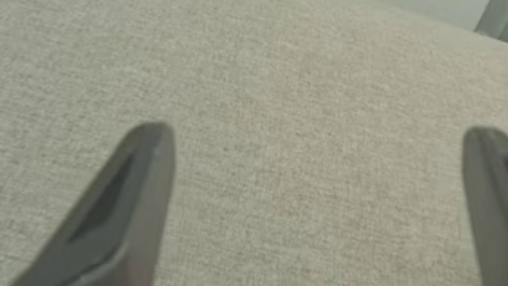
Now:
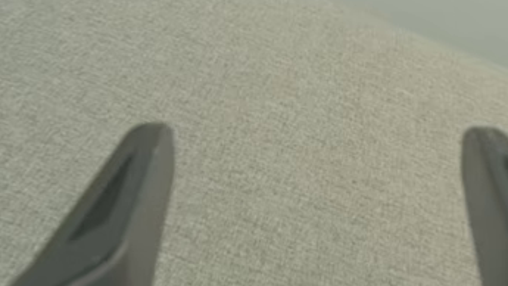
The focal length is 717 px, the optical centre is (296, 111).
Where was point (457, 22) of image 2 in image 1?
out of view
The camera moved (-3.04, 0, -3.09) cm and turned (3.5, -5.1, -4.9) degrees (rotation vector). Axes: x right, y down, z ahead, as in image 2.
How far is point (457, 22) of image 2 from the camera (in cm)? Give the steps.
Same point in image 1: out of view, so can't triangulate
Depth by eye ≈ 81.1 cm
